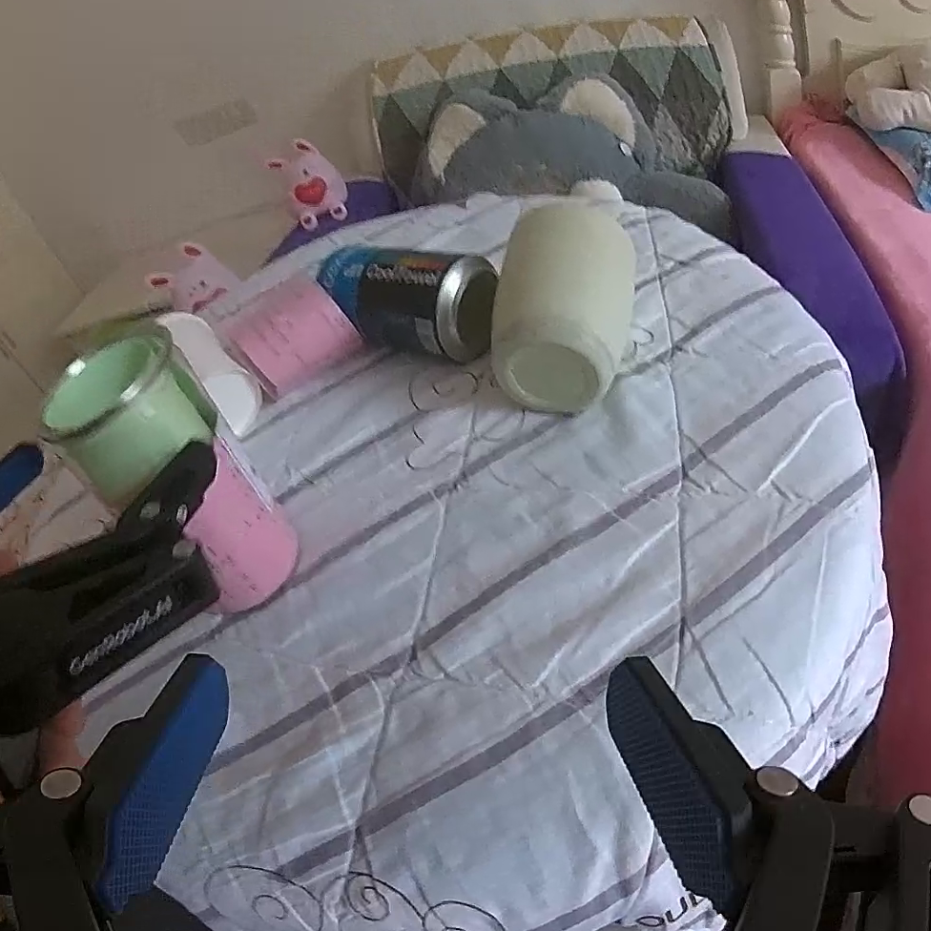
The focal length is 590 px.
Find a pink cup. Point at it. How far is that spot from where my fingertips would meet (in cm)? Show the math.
Where the fingertips would meet: at (419, 673), depth ≈ 12.9 cm
Pink cup: at (290, 333), depth ≈ 34.8 cm
Forward = object depth − fingertip depth = 34.8 − 12.9 = 21.9 cm
Right of the fingertips ≈ -7.8 cm
Down from the fingertips ≈ -14.7 cm
Distance = √(forward² + right² + down²) = √(21.9² + (-7.8)² + (-14.7)²) = 27.5 cm
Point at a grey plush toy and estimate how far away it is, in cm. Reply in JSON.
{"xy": [486, 144], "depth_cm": 83.1}
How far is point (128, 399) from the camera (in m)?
0.193
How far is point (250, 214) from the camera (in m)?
1.469
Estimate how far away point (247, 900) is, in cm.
19.7
